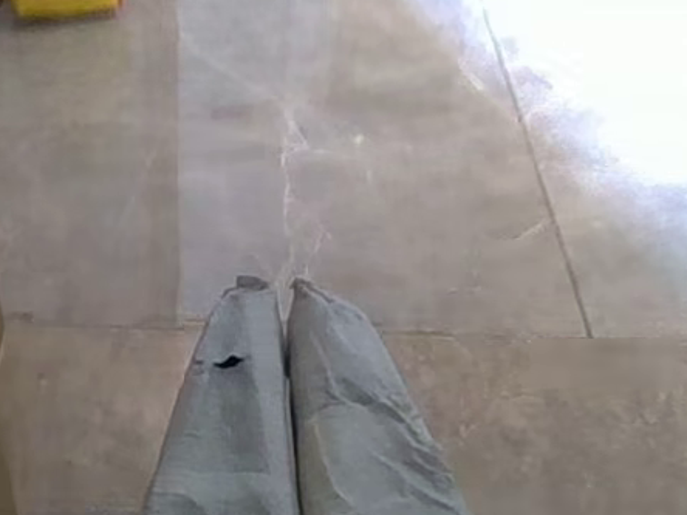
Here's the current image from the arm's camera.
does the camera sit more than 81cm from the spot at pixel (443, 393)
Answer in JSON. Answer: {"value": true}
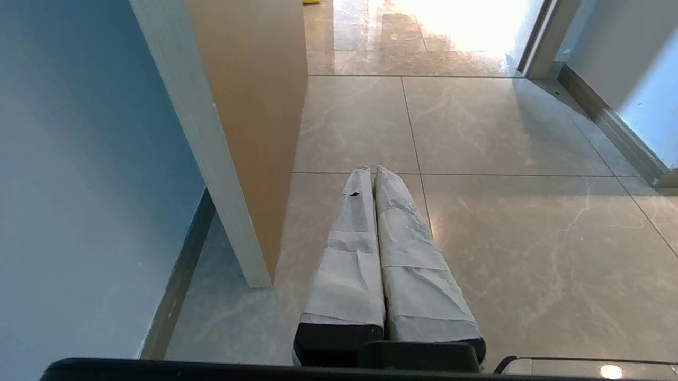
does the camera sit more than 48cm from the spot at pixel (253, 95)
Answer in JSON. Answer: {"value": true}
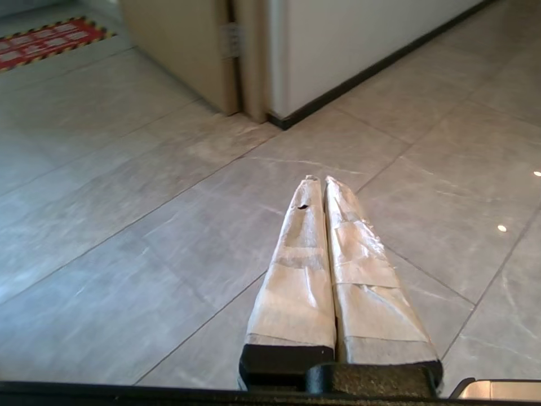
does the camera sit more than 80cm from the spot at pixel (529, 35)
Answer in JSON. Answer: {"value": true}
